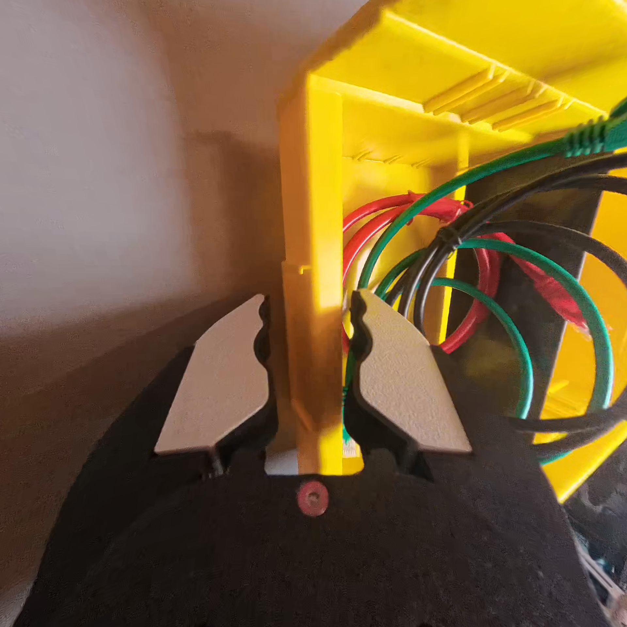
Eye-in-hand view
depth of the spot at pixel [347, 281] ... 16.4 cm
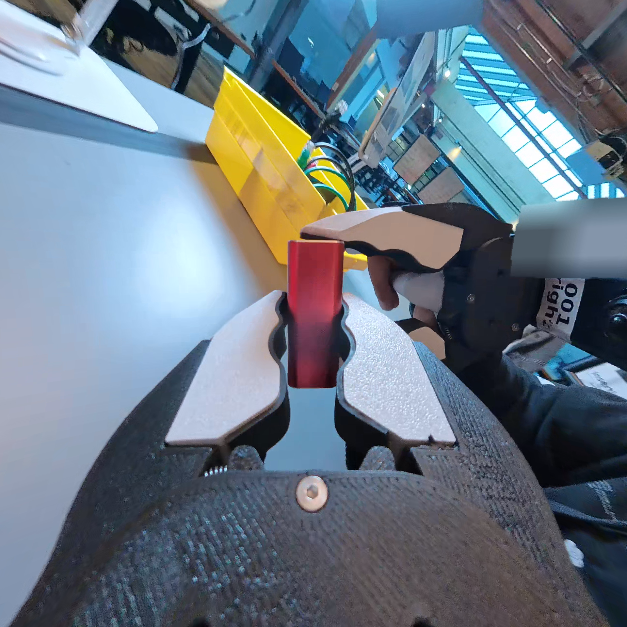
depth of the yellow bin at [258, 163] ... 35.1 cm
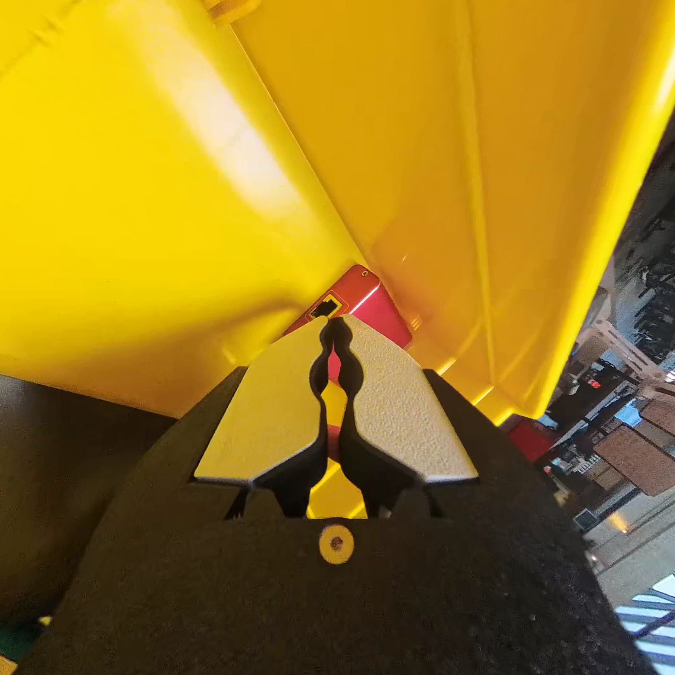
depth of the spot at pixel [130, 323] ... 11.4 cm
